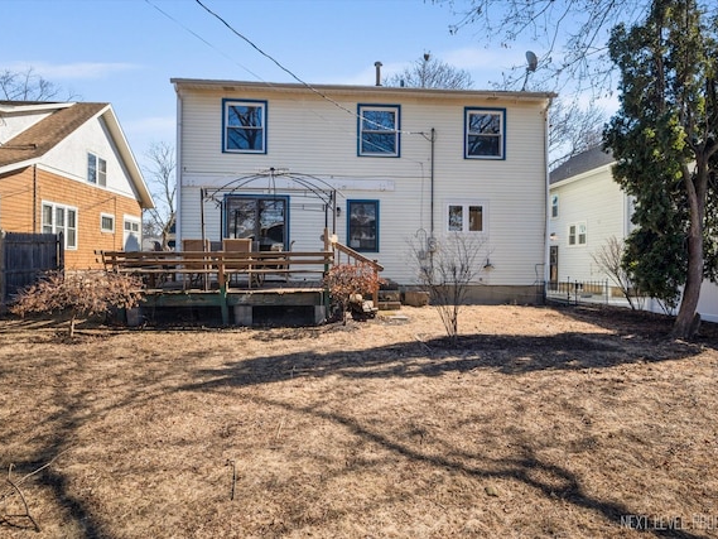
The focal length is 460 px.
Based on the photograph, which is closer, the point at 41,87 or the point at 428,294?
the point at 428,294

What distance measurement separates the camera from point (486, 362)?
5.84m

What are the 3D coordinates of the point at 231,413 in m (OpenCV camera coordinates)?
(-1.13, 1.28, 4.15)

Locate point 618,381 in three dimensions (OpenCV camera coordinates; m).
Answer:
(2.88, 1.24, 5.11)

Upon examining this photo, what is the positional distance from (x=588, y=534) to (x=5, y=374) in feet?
19.3

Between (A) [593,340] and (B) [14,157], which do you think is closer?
(A) [593,340]

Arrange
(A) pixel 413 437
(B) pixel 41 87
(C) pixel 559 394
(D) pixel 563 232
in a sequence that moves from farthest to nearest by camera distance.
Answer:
(B) pixel 41 87 → (D) pixel 563 232 → (C) pixel 559 394 → (A) pixel 413 437

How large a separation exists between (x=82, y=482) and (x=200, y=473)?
0.71 m

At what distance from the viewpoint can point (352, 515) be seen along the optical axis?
103 inches

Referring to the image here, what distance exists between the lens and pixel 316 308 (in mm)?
8847

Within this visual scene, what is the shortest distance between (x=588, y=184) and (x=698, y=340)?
1217 centimetres

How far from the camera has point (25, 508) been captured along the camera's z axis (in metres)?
2.66

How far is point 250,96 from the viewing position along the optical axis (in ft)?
40.8

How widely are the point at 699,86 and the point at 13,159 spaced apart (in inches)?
634

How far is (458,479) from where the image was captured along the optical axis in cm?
302

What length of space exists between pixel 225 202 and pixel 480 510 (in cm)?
1102

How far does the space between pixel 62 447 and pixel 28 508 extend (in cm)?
83

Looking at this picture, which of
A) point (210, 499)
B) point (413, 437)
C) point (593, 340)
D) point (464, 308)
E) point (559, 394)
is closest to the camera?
point (210, 499)

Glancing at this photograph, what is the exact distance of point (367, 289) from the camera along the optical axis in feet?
29.2

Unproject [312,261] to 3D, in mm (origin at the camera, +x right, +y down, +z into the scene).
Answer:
(-877, -142, 8738)

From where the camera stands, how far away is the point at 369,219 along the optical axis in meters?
12.8

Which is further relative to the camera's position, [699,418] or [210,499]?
[699,418]

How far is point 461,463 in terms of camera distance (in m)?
3.22
